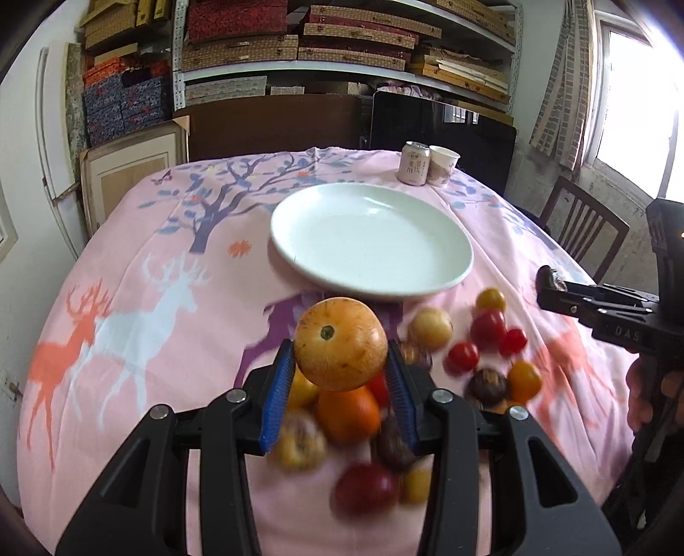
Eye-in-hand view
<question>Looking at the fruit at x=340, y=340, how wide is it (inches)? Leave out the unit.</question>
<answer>1.6</answer>
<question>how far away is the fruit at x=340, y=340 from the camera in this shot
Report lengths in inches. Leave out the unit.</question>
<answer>4.2</answer>
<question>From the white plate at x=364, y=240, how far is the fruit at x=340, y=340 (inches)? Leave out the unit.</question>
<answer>10.0</answer>
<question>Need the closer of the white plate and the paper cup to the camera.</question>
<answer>white plate</answer>
